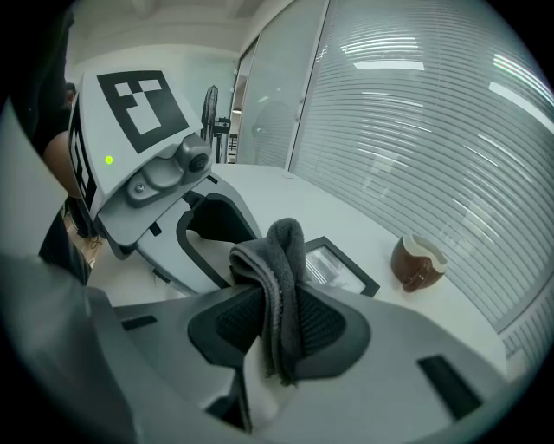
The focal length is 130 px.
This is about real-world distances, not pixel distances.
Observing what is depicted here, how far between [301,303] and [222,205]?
0.373ft

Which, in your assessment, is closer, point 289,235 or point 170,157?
point 170,157

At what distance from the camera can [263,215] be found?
24.7 cm

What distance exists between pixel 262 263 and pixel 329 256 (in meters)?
0.111

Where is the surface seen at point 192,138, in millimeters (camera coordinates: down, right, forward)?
(-59, -65, 75)

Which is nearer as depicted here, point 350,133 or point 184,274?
point 184,274

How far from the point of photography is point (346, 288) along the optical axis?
135 millimetres

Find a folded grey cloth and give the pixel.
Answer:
(281, 259)

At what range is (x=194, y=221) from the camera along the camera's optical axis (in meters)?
0.142

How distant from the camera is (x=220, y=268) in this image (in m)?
0.133

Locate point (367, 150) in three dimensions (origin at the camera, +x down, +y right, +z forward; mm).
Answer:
(-222, 275, 350)

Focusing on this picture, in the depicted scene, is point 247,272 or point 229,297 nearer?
point 229,297

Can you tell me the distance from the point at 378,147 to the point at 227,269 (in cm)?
48.7

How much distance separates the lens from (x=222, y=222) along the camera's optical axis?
5.52 inches

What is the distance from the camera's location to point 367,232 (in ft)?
0.898

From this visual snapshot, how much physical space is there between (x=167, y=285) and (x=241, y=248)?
0.093 metres

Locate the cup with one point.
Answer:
(416, 259)

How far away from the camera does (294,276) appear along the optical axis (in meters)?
0.103

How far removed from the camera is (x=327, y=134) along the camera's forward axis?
45.8 centimetres
